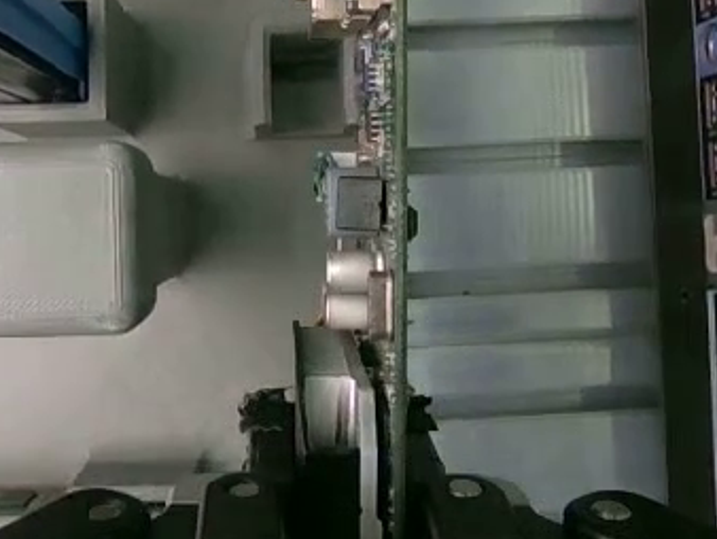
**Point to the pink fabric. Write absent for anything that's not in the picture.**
absent

**Point to the rounded grey block. Write absent for anything that's not in the picture.**
(49, 238)

**The spot at (68, 363) is how far from the camera (cm)? No need to be exact.**
26 cm

**What is the distance between the camera and the spot at (711, 455) (cm)? No need to be exact.**
27 cm

